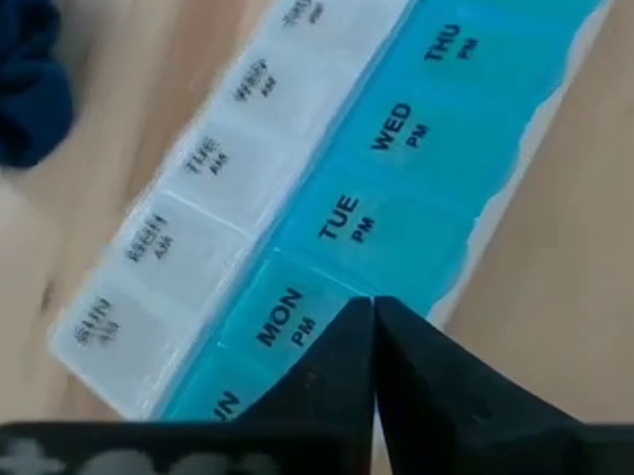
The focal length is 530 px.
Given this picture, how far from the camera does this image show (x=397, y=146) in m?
0.126

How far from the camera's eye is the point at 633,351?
12.2 cm

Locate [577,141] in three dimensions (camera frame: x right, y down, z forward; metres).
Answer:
(0.073, -0.027, 0.147)

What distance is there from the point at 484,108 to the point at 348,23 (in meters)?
0.047

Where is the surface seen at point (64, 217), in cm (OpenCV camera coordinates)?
(-10.4, -0.9, 22.0)

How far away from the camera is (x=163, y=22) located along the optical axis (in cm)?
24.8

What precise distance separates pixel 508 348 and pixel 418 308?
0.037 metres

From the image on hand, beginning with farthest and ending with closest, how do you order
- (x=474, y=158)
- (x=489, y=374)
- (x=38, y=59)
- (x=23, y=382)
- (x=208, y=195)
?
(x=38, y=59), (x=23, y=382), (x=208, y=195), (x=474, y=158), (x=489, y=374)

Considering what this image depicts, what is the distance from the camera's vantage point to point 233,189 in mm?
138

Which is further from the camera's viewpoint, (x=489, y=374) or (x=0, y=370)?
(x=0, y=370)

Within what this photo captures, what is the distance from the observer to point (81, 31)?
272mm

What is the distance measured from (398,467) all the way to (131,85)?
208 mm

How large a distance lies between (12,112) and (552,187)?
0.730 feet

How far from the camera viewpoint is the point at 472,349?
0.136 m

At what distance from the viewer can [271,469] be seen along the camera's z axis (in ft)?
0.117

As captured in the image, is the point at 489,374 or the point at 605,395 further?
the point at 605,395

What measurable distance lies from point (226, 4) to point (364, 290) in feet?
0.566

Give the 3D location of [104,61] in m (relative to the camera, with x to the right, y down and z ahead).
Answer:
(-0.102, -0.084, 0.254)

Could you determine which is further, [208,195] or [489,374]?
[208,195]

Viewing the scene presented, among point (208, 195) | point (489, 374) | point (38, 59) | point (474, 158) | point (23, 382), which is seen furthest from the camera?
point (38, 59)

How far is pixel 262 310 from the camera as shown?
0.402ft

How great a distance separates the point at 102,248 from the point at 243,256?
0.323 feet

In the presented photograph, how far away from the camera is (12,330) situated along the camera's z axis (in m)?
0.206
